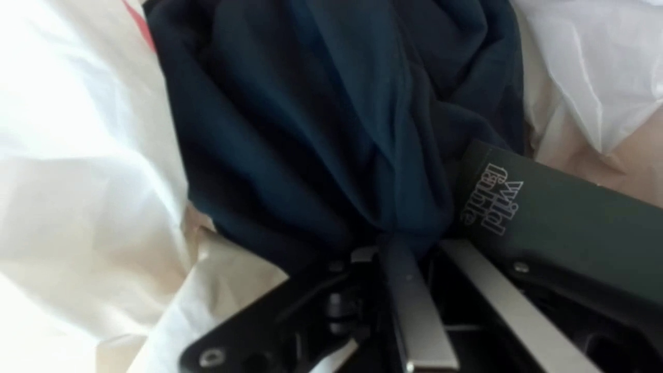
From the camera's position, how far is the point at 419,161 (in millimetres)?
131

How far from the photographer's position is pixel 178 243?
14.2cm

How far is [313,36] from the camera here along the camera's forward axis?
0.145m

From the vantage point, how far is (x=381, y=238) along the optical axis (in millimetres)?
135

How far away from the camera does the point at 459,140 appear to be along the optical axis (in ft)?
0.473

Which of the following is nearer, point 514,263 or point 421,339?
point 421,339

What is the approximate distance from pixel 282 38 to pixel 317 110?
3.2cm

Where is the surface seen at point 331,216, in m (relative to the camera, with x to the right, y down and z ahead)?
(-0.001, 0.010, 0.139)

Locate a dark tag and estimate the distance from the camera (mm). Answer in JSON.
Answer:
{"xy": [560, 222], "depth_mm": 123}

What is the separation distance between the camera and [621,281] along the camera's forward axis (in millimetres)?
112

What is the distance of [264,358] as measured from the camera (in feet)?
0.277

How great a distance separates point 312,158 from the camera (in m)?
0.144

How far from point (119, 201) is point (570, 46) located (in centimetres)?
21.1

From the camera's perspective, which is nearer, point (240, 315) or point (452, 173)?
point (240, 315)

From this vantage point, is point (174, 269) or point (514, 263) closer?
point (514, 263)

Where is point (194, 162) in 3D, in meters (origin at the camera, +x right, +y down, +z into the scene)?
(-0.052, -0.010, 0.144)

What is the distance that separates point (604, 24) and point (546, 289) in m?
0.136

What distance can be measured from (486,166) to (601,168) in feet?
0.289
